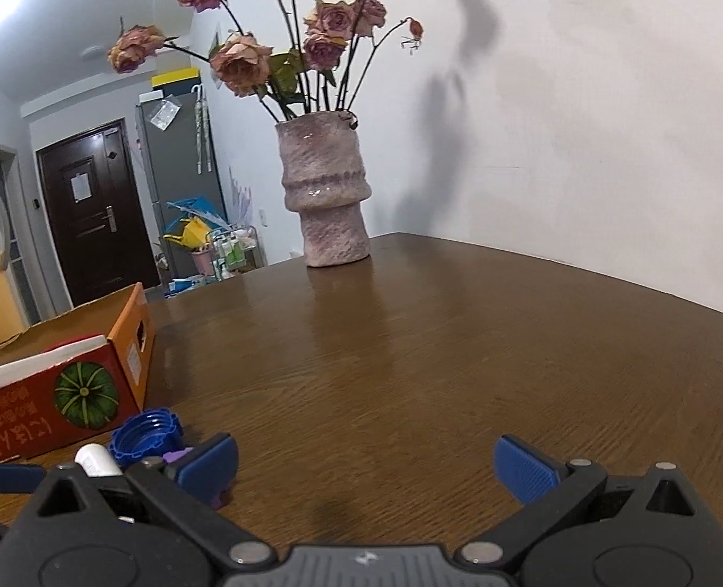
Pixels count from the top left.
Measured from the camera, is the spot at column 677, row 245 farther than the spot at column 354, row 455? (yes/no)

yes

Straight-line distance, the spot at column 677, row 245 to the spot at column 641, row 181?

around 3.1 inches

Find the depth of the spot at column 59, row 173.

around 133.8 inches

How much is the distance from the spot at column 59, row 173 to the spot at column 354, row 455?

around 194.6 inches

Please tell me the depth of the spot at column 641, row 181 as seen from the camera.

around 13.4 inches

Does the spot at column 409, row 345 lie beyond 30 inches of the camera? (yes/no)

no

In the actual world, the spot at column 681, row 246 is how far from the spot at column 474, row 326?

around 10.0 inches

How far is the spot at column 474, row 326 from me, looking through this camera?

around 13.2 inches

